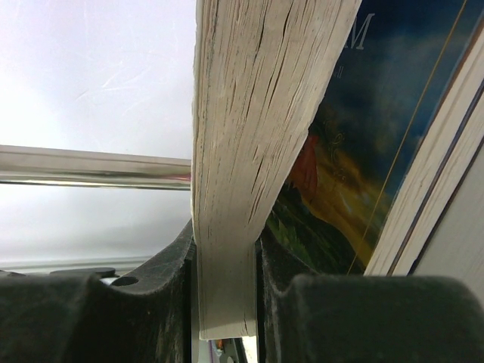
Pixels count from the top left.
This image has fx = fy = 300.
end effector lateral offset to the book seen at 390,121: right: 5.5 cm
